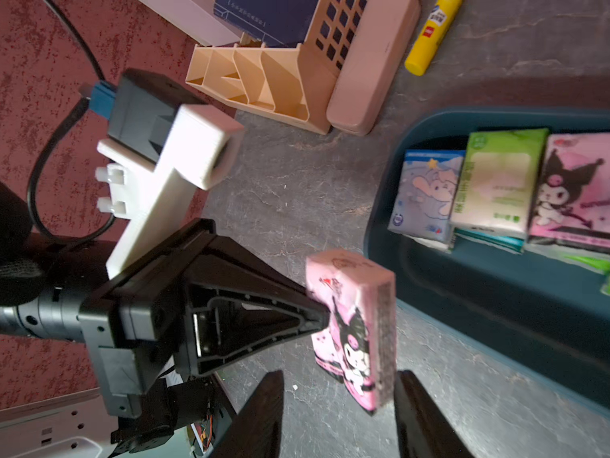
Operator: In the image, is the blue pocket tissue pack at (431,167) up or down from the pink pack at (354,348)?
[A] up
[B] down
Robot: A
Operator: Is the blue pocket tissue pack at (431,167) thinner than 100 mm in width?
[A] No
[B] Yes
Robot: B
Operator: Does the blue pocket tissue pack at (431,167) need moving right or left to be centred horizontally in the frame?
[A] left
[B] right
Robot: A
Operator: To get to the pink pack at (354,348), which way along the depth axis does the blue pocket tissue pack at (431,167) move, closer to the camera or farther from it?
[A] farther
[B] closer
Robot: B
